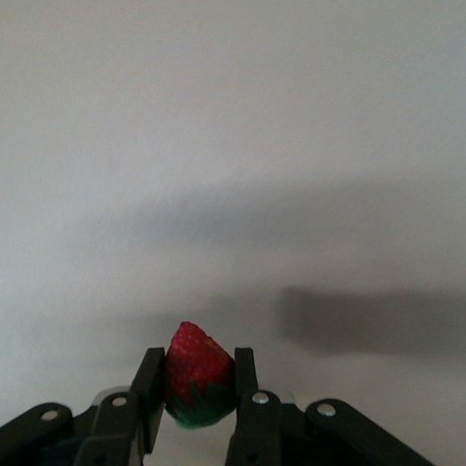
1. How wide must the gripper open to fit around the strawberry (m)? Tell me briefly.
The strawberry: about 0.026 m.
2. What is the real-world size of the strawberry at its longest (m)? Tell me briefly.
0.037 m, roughly.
3. Report the depth value at the strawberry. Use m. Tell me briefly.
Roughly 0.139 m from the viewpoint.
